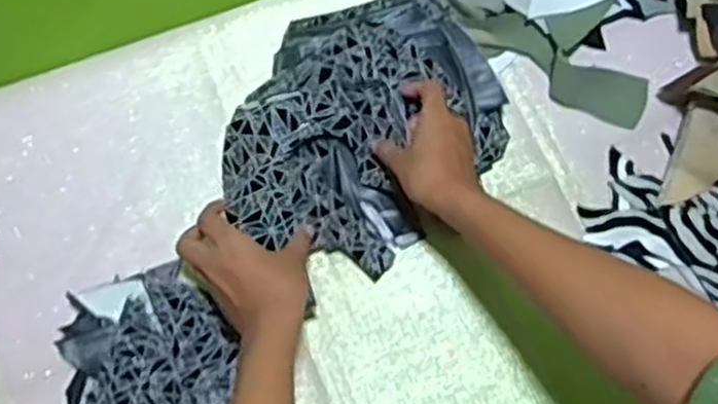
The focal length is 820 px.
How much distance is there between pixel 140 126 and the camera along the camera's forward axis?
79.3 cm

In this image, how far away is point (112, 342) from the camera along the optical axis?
0.670 metres

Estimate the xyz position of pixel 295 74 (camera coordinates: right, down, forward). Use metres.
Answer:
(-0.057, -0.116, 0.732)

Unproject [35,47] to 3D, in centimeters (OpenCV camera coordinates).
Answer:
(-30.2, -14.5, 76.1)

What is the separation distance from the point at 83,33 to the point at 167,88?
0.093m

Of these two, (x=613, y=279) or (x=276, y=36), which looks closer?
(x=613, y=279)

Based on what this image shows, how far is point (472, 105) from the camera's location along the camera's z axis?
739 millimetres

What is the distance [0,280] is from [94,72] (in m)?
0.215

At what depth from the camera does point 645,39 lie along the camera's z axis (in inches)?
31.05

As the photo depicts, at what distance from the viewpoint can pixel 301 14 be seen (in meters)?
0.810

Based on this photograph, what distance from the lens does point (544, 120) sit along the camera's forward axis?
77.5 centimetres

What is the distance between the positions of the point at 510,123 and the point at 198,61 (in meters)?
0.313

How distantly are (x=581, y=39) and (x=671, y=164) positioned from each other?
144mm

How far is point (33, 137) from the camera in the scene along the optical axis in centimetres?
78.8

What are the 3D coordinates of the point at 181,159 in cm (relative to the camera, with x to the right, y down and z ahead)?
(-16.9, -4.1, 78.2)

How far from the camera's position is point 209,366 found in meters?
0.696

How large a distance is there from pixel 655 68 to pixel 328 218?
13.70 inches

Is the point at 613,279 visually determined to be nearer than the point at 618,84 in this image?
Yes

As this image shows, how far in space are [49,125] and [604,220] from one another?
530 mm

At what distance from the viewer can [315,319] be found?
0.721m

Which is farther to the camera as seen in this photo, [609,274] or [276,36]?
[276,36]
